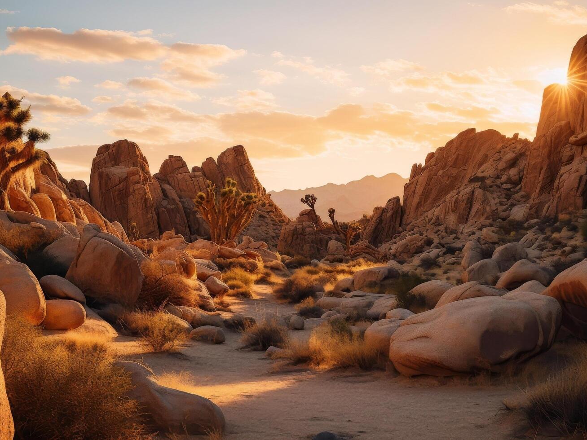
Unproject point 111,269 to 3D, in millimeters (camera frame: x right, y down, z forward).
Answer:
(-4769, 1299, 13559)

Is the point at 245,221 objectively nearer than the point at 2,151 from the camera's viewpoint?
No

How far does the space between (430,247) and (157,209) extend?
3568 cm

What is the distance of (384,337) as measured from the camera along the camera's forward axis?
971 centimetres

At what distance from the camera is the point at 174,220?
63.9m

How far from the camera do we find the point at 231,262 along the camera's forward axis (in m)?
31.0

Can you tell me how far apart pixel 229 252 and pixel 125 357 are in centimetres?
2418

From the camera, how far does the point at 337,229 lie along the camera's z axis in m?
53.6

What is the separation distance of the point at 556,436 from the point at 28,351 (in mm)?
5271

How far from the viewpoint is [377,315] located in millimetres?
15170

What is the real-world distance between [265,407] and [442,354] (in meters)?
2.80

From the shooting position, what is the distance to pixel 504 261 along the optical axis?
20.5 metres

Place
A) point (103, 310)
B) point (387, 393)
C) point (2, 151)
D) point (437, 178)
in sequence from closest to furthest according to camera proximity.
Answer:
point (387, 393) → point (103, 310) → point (2, 151) → point (437, 178)

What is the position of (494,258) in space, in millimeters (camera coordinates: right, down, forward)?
(8063, 1542, 20634)

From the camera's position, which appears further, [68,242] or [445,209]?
[445,209]

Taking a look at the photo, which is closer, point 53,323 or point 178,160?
point 53,323

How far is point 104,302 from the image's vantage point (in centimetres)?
1332

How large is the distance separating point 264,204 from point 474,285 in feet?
213

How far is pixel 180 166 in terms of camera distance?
7361 cm

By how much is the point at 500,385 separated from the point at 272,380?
3830mm

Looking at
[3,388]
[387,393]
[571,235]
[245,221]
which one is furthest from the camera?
[245,221]

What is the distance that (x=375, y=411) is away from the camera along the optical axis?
659 centimetres

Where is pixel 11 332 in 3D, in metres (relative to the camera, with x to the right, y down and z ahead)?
(-2.97, 1.19, 5.48)
